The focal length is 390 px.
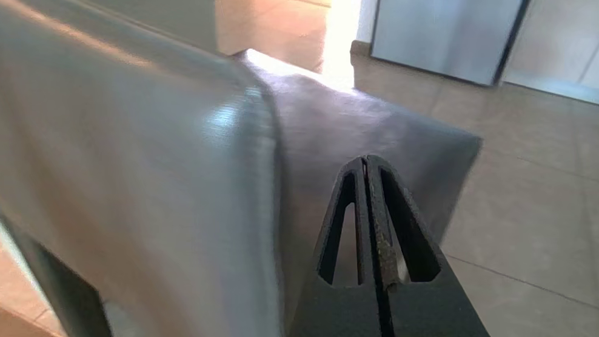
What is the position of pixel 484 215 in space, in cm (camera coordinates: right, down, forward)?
(58.7, 14.8, 117.5)

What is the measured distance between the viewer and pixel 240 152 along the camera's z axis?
0.127 m

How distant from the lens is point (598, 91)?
171.6cm

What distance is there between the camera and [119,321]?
2.929 ft

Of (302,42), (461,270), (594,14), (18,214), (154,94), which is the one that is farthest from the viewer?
(302,42)

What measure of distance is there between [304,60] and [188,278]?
6.213ft

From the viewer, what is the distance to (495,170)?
1360 mm

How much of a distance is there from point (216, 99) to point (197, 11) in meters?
0.873

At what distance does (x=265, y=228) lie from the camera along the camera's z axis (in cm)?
15.2

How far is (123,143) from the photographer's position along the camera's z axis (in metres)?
0.167

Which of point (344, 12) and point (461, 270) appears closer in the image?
point (461, 270)

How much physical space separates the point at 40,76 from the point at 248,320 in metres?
0.146

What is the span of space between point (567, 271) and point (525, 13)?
3.843 feet

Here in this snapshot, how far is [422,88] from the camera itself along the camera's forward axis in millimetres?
1827

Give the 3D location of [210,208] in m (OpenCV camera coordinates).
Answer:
(-0.034, 0.015, 0.151)

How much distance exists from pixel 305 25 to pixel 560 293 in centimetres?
194.2

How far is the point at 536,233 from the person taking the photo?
3.675 feet

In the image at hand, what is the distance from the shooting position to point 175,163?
0.487ft

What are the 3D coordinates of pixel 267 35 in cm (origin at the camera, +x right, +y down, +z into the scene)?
(-17.1, -74.0, 220.4)

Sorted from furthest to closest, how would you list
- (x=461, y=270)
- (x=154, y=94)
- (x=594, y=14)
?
(x=594, y=14), (x=461, y=270), (x=154, y=94)

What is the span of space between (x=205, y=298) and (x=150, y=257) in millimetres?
42

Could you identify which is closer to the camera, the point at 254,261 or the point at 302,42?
the point at 254,261

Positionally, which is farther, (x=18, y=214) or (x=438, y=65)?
(x=438, y=65)
